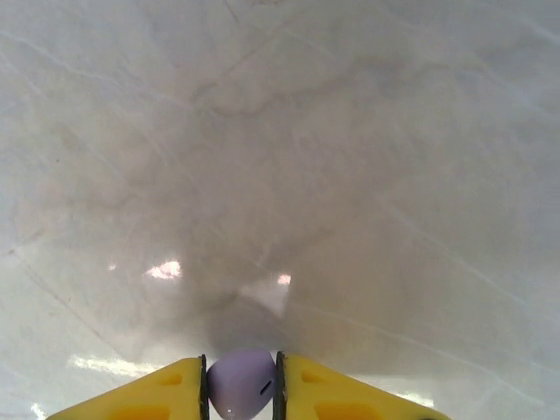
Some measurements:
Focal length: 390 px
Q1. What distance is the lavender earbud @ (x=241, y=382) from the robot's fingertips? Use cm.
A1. 0.7 cm

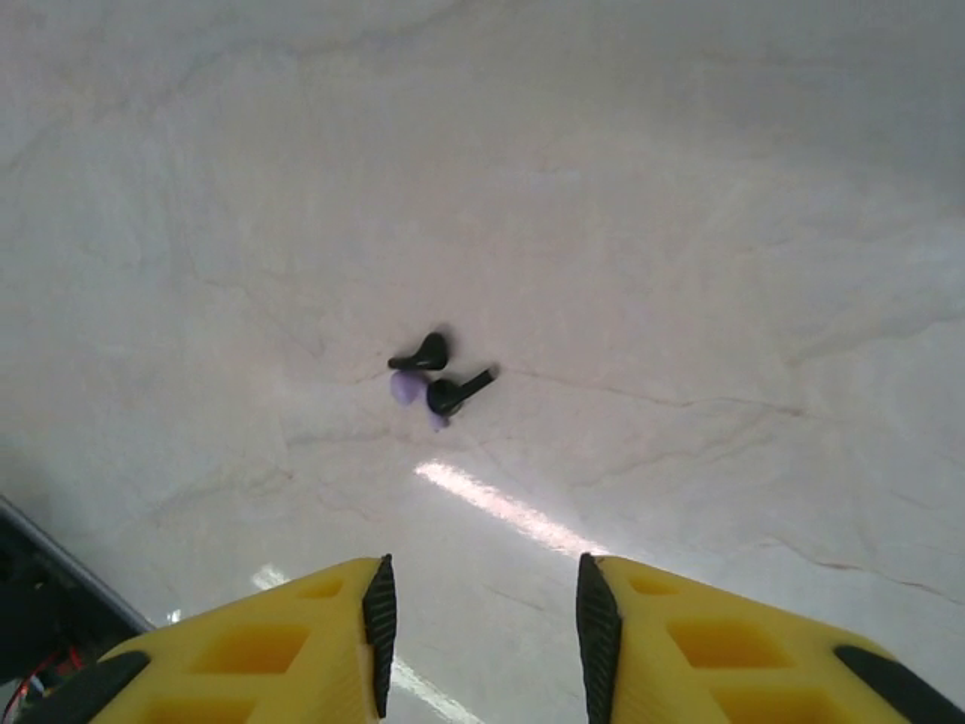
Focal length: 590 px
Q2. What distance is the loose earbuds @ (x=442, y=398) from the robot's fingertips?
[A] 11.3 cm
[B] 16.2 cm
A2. [B] 16.2 cm

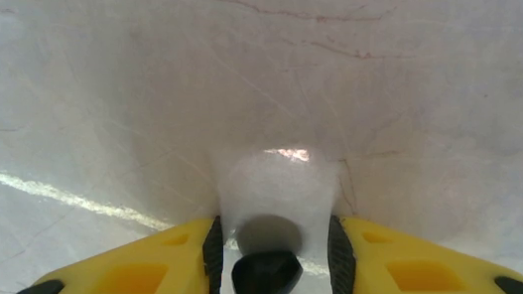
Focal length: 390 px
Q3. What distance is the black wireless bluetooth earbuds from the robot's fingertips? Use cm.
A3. 1.0 cm

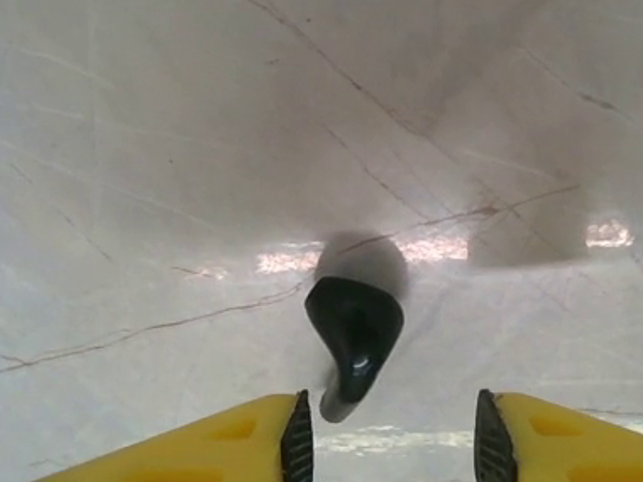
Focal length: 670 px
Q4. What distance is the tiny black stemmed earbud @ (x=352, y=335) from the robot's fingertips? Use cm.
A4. 1.8 cm

